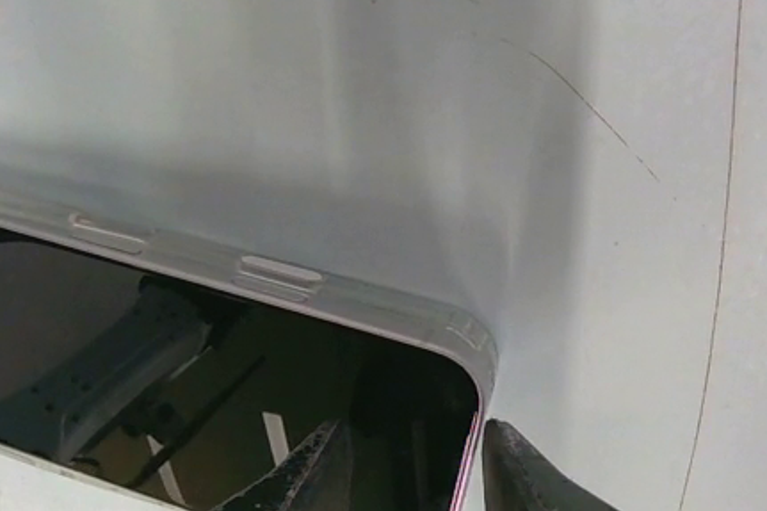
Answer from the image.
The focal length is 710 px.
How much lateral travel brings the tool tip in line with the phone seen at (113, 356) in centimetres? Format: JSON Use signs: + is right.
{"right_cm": -7.4}

